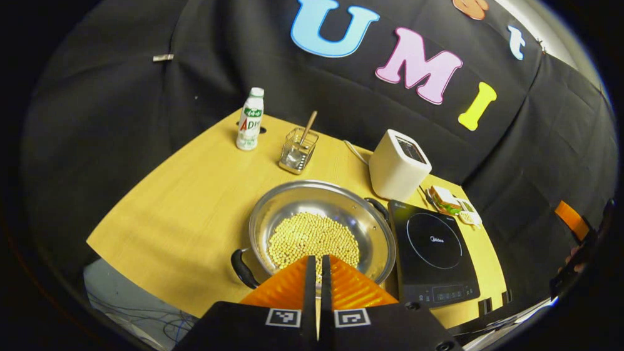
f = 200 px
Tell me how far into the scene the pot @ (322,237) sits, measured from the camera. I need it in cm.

39.3 cm

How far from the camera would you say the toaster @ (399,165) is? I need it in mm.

519 mm

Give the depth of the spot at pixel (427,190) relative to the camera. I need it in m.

0.696 m

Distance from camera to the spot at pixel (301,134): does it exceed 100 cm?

no

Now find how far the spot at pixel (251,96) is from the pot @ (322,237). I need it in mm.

432 mm

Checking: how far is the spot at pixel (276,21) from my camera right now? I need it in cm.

56.8 cm

